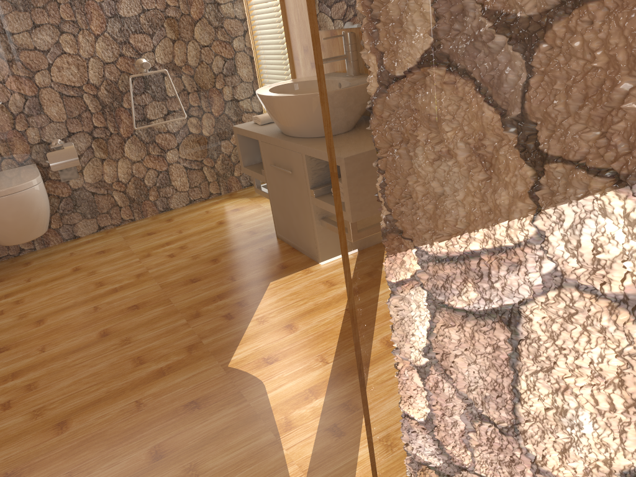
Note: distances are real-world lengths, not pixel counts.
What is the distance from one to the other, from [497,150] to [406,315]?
232mm

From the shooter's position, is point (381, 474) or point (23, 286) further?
point (23, 286)

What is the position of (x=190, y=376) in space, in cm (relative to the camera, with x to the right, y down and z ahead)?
(-44, 48, 191)

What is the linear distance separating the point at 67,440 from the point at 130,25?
7.93 feet

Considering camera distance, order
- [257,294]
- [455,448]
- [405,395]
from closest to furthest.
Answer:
[455,448] < [405,395] < [257,294]

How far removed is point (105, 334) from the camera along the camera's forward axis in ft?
7.41

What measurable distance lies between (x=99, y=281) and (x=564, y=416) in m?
2.67

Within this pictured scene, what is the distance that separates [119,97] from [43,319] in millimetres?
1455

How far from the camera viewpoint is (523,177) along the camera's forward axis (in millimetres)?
379

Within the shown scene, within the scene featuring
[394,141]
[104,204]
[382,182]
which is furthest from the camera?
[104,204]

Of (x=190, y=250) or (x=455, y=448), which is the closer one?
(x=455, y=448)

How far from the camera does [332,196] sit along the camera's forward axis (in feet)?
7.83

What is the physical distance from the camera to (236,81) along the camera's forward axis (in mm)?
3611

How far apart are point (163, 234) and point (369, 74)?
293 centimetres

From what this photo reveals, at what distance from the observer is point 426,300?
1.74 feet

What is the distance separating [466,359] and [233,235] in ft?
8.71

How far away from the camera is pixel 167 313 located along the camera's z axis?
235 cm

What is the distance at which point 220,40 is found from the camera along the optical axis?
3.49 m

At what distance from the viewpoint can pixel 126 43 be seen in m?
3.22

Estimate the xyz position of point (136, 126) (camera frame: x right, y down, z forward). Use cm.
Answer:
(-111, -69, 337)

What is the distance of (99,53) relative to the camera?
3162 mm

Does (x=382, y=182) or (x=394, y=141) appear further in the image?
(x=382, y=182)

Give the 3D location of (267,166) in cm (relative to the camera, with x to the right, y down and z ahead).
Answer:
(-25, -36, 276)
